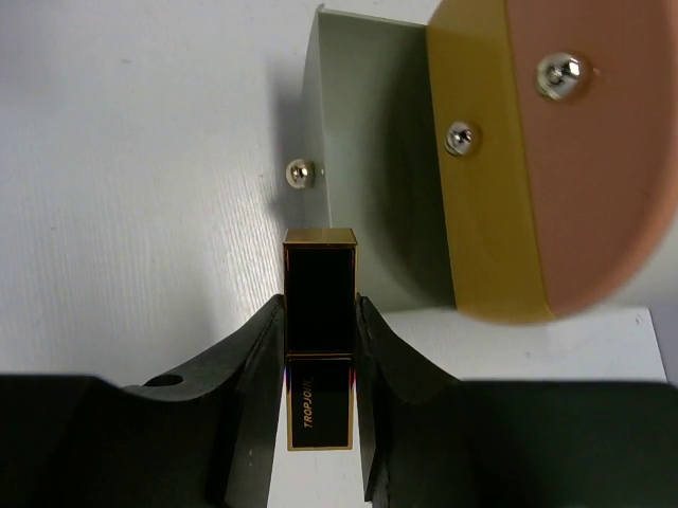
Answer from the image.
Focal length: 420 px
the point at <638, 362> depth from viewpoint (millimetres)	455
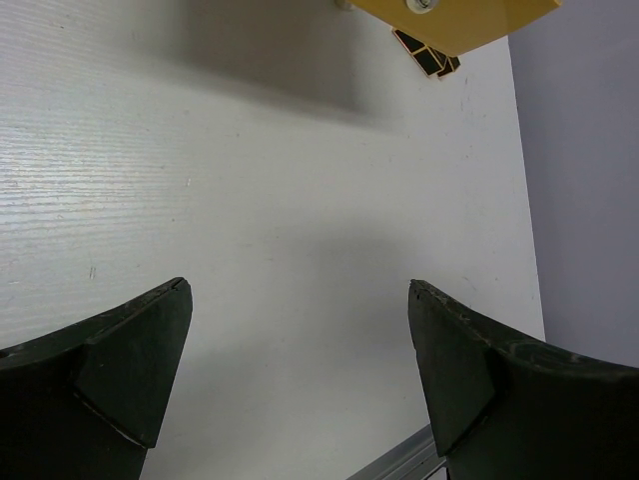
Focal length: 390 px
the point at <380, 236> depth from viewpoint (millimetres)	390
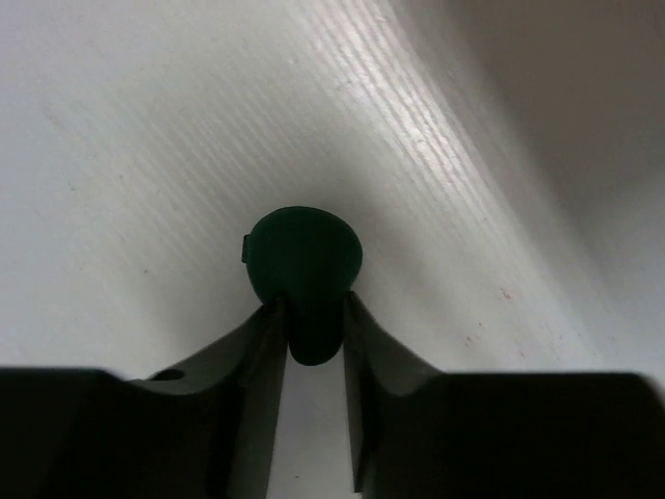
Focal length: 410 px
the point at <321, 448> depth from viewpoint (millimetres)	167
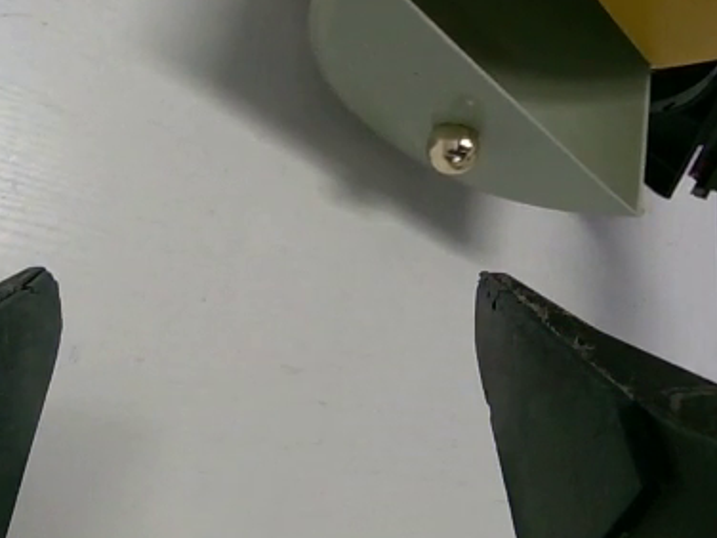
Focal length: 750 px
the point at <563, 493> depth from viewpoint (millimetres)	106
